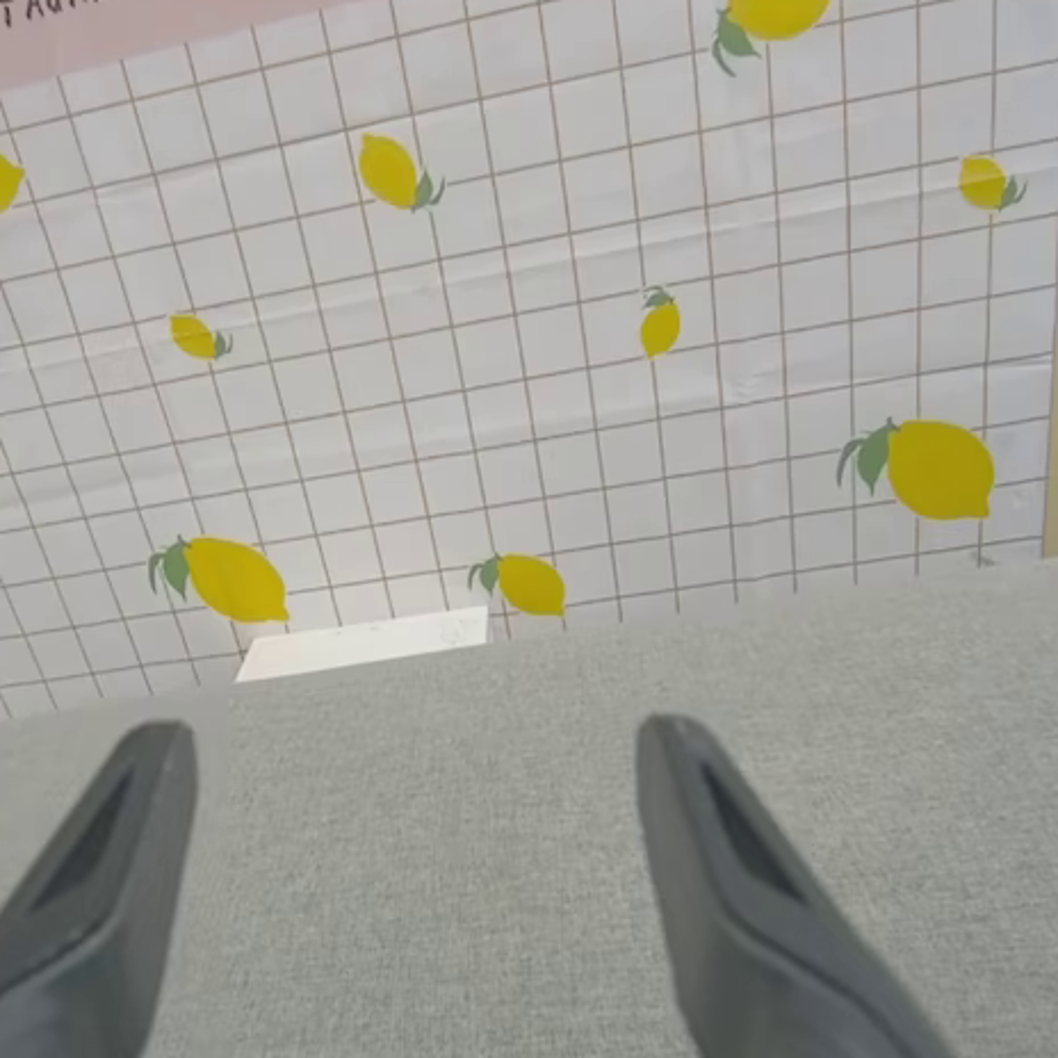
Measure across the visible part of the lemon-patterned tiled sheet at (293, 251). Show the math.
Actual size ≈ 46.5 cm
Edge pixels: (257, 28), (355, 622)
Size in pixels = √((355 - 257)² + (622 - 28)²) = 602 px
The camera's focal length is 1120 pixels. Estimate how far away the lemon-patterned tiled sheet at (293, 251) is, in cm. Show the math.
Depth = focal length × actual size / size in pixels = 1120 × 46.5 / 602 = 86.5 cm
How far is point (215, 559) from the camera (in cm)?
98.2
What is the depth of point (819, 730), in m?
0.336
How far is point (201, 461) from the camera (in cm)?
93.8
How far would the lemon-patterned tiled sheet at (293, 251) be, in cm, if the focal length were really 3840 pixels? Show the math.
Depth = focal length × actual size / size in pixels = 3840 × 46.5 / 602 = 296.6 cm
